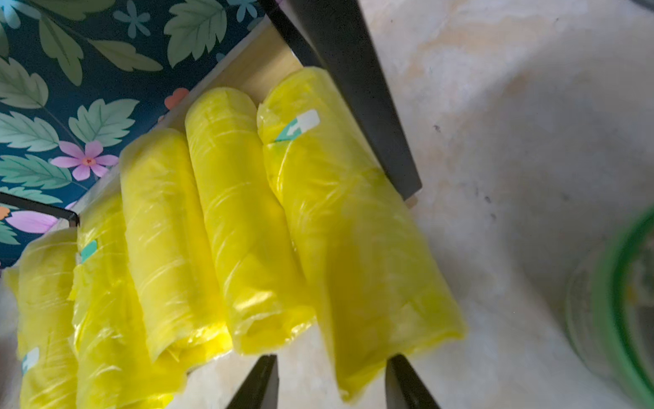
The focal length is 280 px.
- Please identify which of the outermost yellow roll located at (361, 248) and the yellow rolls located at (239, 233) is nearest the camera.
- The outermost yellow roll
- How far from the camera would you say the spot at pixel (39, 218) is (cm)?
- 36.9 cm
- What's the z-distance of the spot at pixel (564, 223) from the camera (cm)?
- 12.4 cm
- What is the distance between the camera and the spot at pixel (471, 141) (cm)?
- 15.3 cm
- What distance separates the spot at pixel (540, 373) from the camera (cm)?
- 11.3 cm
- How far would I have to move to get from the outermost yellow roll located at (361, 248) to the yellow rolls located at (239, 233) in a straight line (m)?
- 0.058 m
